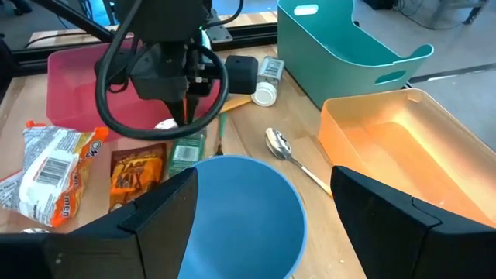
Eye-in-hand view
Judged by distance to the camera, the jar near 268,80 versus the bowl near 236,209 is farther.
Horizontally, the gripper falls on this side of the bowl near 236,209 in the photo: right
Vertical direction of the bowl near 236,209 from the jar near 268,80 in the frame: down
